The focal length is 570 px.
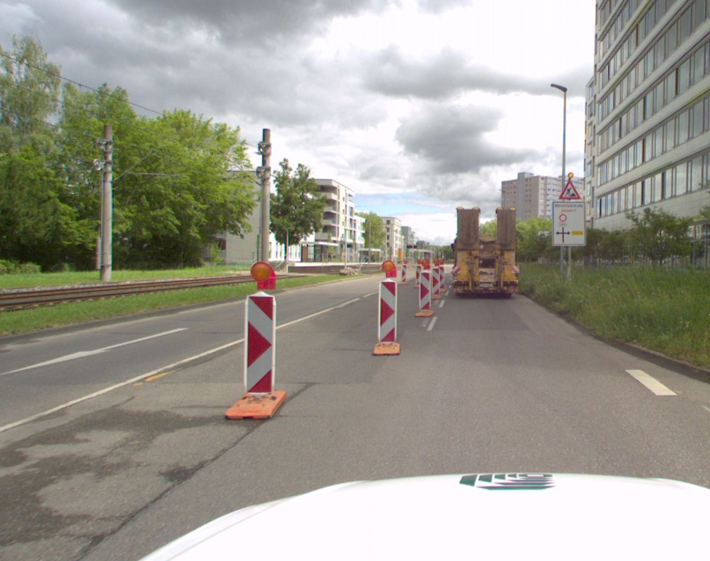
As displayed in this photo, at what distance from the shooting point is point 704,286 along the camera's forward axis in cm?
1011

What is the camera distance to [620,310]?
32.5 ft

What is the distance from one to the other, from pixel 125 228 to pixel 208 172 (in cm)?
1218

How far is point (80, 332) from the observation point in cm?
1335

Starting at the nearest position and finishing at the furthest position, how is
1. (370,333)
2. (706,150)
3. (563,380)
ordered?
1. (563,380)
2. (370,333)
3. (706,150)

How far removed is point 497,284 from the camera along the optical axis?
20.8 metres

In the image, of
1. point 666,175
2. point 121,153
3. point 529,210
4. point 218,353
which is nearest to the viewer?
point 218,353

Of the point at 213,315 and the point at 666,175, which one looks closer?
the point at 213,315

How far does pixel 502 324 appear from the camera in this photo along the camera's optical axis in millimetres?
12992

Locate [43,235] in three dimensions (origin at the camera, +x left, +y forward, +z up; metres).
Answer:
(21.77, 48.95, 3.43)

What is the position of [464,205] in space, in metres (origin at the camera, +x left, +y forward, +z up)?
(-4.24, 20.95, 2.79)

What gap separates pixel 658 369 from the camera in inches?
282

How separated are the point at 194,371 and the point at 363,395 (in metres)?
2.87

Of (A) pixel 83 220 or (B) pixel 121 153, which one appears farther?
(B) pixel 121 153

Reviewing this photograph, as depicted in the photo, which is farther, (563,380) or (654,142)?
(654,142)

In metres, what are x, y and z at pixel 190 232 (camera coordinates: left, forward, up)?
(15.45, 63.44, 4.93)

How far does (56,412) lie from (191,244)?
69.5 m

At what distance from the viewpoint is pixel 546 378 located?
6963 mm

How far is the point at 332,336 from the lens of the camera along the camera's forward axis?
37.8 ft

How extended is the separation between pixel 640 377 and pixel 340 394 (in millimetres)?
3744

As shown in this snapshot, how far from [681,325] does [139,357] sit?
8.60 metres

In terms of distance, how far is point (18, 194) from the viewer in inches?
1825

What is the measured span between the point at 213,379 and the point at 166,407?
4.32 feet
